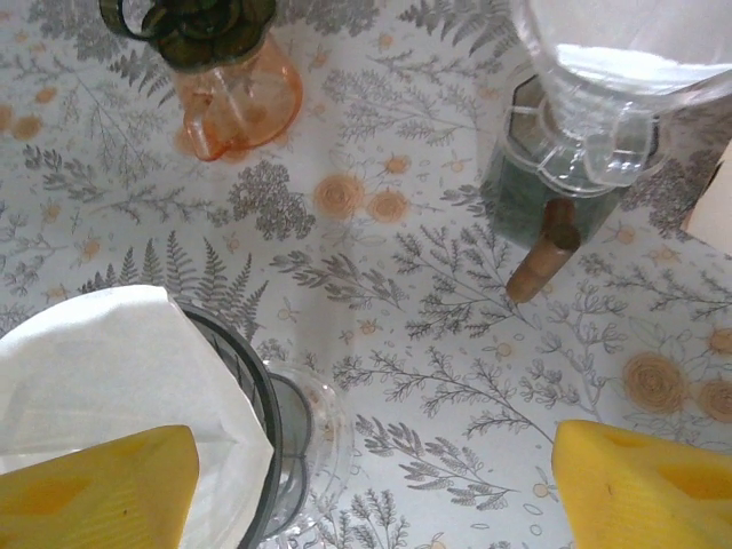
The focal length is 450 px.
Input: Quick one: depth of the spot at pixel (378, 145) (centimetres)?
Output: about 37.3 cm
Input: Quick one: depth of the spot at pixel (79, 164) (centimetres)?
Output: about 40.3 cm
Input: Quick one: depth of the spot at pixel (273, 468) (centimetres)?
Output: about 13.5 cm
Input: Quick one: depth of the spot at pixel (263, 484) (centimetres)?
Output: about 13.3 cm
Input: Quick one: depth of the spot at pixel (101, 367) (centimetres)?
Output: about 15.8 cm
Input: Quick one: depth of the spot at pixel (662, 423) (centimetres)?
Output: about 28.2 cm
